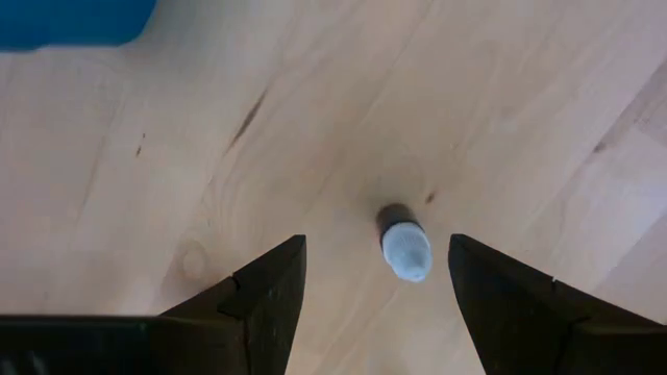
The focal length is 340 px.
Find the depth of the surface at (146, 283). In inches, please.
6.6 in
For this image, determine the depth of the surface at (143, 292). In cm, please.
17.0 cm
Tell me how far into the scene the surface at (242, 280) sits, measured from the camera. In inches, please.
2.8 in
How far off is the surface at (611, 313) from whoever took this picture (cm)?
6.0 cm
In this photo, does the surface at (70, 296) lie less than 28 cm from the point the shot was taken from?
yes
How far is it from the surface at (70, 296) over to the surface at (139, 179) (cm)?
7.5 cm
